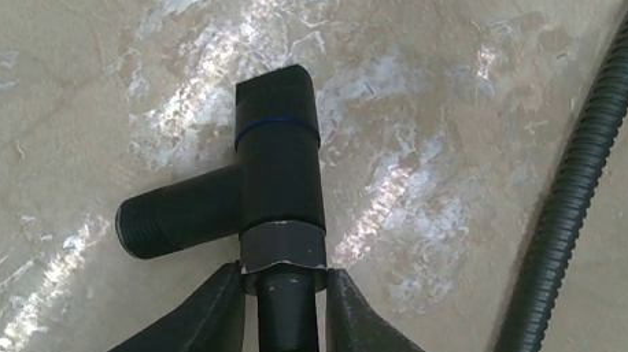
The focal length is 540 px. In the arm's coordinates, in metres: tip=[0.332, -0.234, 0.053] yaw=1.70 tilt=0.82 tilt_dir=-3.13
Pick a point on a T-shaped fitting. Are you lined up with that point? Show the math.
T-shaped fitting: at (277, 180)
Where the gripper would land if it went straight down: (283, 278)
Error right in the picture ≈ -0.001 m
Error up in the picture ≈ 0.027 m
Picture right, in the arm's axes = (cos(yaw), sin(yaw)) = (cos(1.70), sin(1.70)) = (-0.129, 0.992)
Picture up, in the arm's axes = (-sin(yaw), cos(yaw)) = (-0.992, -0.129)
Move = error right · picture right + error up · picture up = -0.001 · (-0.129, 0.992) + 0.027 · (-0.992, -0.129) = (-0.027, -0.004) m
New position = tip + move = (0.332, -0.234) + (-0.027, -0.004) = (0.305, -0.238) m
Length of the move = √((-0.027)² + (-0.004)²) = 0.027 m
Lined up (within 0.02 m)? 0.027 ≥ 0.02, so no
